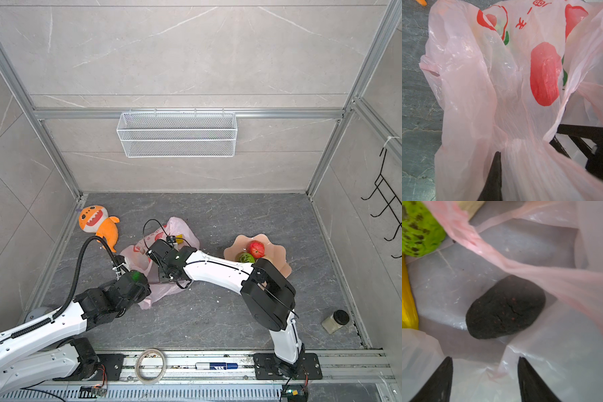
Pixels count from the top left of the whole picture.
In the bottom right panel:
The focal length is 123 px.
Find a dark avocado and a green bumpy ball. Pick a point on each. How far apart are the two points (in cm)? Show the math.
Dark avocado: at (505, 308), depth ≈ 11.1 cm
Green bumpy ball: at (413, 226), depth ≈ 11.2 cm
Offset in the image plane ≈ 10.9 cm
Depth offset = 11.2 - 11.1 = 0.1 cm
Distance = √(offset in the image plane² + depth offset²) = √(10.9² + 0.1²) = 10.9 cm
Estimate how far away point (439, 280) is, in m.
0.170
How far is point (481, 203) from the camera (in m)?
0.140
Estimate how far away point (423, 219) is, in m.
0.111
